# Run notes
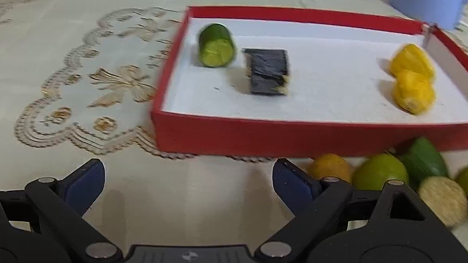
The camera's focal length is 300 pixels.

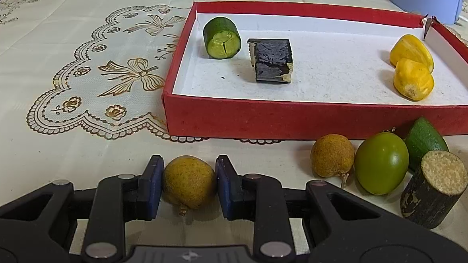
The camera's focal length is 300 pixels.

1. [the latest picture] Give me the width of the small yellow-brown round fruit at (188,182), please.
0.025 m
